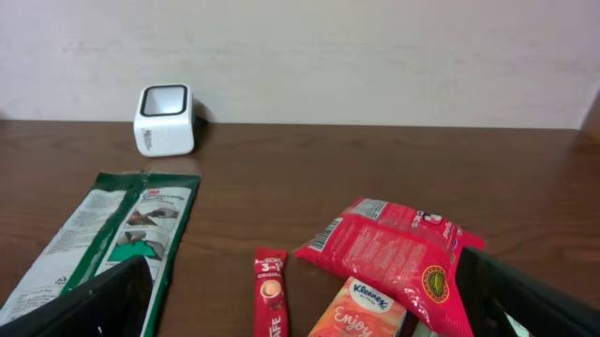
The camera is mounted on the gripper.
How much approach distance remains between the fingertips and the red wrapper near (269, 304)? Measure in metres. 0.114 metres
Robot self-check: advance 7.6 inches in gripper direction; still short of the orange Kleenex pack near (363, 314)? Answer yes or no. no
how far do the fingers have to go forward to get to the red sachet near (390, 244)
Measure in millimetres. 150 millimetres
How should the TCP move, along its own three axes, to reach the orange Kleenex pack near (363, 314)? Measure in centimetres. 5.0 centimetres right, 12.7 centimetres down, 9.2 centimetres forward
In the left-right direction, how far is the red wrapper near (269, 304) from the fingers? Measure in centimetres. 2.4 centimetres left
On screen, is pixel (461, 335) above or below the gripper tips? below
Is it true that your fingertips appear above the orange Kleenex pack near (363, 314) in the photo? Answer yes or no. yes
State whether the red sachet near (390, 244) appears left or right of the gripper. right
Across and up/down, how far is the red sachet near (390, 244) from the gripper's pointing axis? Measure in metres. 0.084 metres right, 0.107 metres down
